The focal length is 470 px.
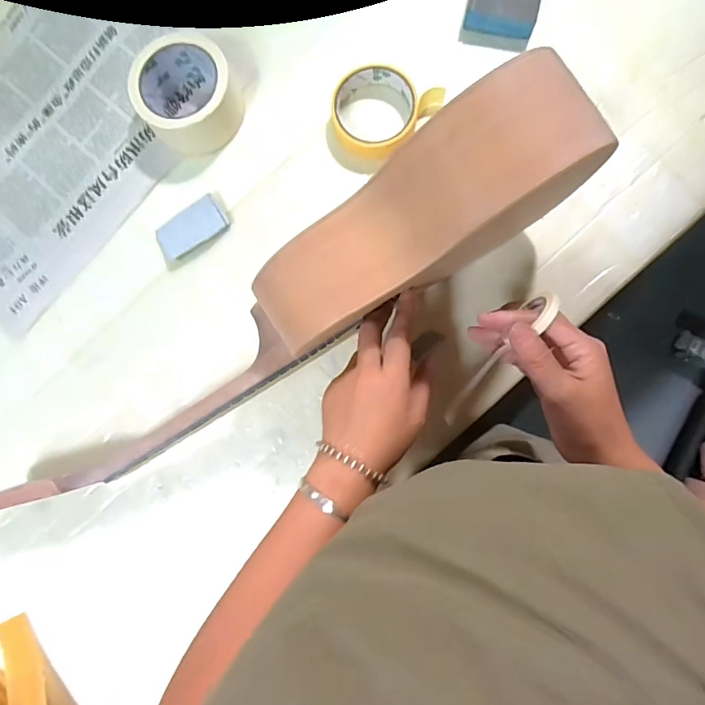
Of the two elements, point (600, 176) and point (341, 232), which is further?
point (600, 176)

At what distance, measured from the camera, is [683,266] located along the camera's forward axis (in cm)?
115.9

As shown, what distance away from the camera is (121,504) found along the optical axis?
47.1 cm

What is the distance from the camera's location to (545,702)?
0.135 meters

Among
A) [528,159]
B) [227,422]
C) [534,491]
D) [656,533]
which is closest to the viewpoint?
[656,533]

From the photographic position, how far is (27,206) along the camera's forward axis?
500 mm

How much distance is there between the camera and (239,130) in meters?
0.492

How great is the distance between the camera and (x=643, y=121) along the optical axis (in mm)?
466

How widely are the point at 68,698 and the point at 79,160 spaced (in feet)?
1.788

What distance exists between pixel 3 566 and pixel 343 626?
0.459m

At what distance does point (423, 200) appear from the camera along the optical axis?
0.290 metres

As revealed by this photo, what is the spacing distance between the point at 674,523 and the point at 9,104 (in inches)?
27.41

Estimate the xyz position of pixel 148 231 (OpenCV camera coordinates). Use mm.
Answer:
(-213, -126, 486)

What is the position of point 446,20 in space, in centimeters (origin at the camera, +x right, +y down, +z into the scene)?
(9.8, -34.9, 48.9)

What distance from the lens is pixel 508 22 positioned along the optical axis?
0.464 m

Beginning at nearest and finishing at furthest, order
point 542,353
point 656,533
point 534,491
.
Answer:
point 656,533 < point 534,491 < point 542,353

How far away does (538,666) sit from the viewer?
0.474ft

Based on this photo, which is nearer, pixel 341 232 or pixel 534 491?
pixel 534 491

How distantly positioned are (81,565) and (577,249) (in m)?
0.589

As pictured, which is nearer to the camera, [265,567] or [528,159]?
[528,159]

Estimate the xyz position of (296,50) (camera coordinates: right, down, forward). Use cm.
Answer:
(-6.0, -32.5, 50.0)

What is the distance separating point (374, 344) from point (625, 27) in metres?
0.451

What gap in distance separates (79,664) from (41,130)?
22.01 inches
